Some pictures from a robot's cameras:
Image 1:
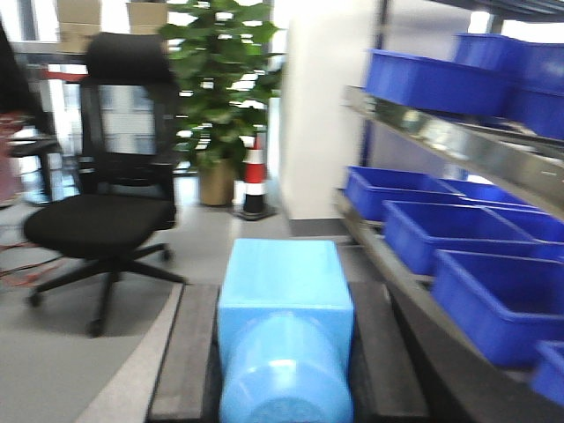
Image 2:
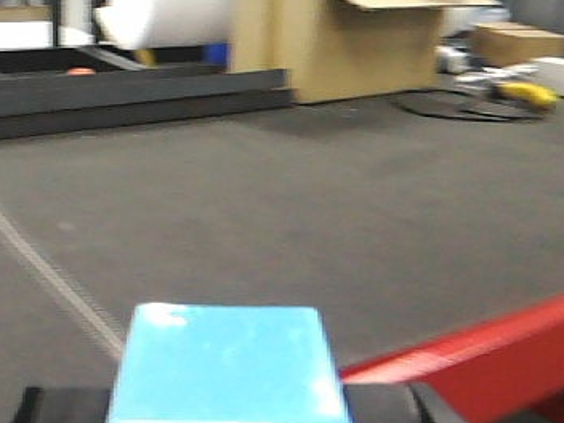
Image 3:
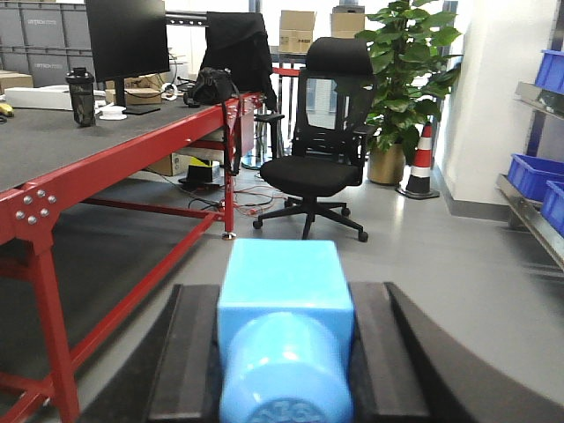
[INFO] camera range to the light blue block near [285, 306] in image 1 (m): 0.09
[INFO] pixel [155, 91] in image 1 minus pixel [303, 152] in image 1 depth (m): -0.46
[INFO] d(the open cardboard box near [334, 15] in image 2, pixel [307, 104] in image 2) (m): 0.19
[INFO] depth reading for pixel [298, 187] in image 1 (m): 2.56
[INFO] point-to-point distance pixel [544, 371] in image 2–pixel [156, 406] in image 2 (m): 0.86
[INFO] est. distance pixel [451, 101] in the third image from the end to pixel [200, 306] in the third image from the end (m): 1.61
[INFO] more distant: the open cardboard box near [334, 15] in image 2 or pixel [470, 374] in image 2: open cardboard box near [334, 15] in image 2
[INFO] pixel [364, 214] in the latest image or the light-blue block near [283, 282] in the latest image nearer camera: light-blue block near [283, 282] in the latest image
